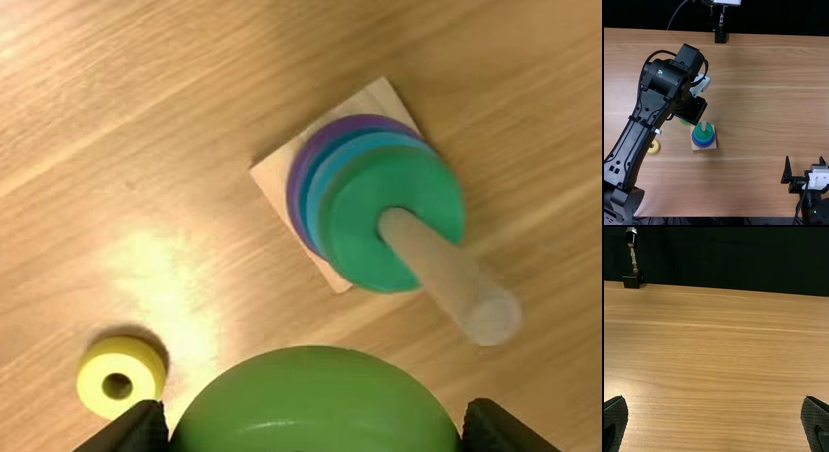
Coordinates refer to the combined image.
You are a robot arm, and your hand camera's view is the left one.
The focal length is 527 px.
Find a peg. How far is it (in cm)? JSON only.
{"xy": [453, 279], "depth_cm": 13.6}
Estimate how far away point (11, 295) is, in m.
0.293
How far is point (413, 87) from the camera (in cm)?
28.1
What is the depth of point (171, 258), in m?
0.296
